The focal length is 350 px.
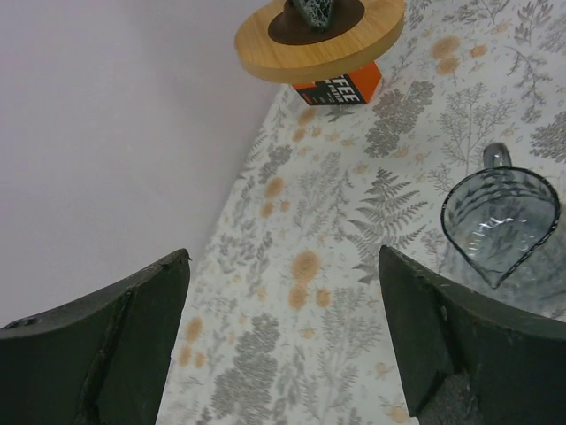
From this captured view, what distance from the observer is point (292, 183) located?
1.834ft

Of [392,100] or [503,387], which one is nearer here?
[503,387]

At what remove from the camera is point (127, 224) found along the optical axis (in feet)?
1.76

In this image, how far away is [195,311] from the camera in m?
0.56

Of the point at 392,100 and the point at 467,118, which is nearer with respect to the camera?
the point at 467,118

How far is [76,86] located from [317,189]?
14.54 inches

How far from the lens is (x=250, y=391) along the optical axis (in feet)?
1.39

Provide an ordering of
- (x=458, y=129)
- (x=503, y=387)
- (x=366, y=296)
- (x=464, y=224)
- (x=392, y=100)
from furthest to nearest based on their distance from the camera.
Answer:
(x=392, y=100) → (x=458, y=129) → (x=366, y=296) → (x=464, y=224) → (x=503, y=387)

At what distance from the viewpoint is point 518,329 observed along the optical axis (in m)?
0.06

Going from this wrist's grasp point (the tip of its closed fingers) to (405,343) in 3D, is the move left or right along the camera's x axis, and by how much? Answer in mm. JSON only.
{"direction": "right", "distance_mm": 42}

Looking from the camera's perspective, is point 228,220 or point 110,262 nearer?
point 110,262

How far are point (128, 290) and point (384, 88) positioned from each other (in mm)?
517

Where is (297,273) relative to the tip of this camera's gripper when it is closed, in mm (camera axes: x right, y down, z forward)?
(14, 60, 317)

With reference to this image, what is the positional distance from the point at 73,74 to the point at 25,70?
55mm

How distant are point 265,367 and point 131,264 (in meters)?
0.27

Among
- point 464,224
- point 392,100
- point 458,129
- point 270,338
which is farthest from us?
point 392,100

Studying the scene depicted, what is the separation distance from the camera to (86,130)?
19.30 inches

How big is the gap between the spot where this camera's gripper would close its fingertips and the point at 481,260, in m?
0.26

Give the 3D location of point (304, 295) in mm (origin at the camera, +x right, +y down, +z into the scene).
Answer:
(21, 104, 442)

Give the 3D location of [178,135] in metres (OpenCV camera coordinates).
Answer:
(-0.188, -0.134, 0.589)

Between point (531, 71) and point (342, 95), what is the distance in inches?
9.77

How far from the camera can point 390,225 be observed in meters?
0.41

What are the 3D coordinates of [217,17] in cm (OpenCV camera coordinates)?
(-13.0, -36.1, 63.4)

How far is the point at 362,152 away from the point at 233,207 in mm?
257

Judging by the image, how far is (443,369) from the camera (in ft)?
0.29

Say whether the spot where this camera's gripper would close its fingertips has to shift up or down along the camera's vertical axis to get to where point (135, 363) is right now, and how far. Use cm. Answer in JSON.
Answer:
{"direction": "down", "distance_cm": 2.2}

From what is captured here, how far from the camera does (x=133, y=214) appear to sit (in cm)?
54.3
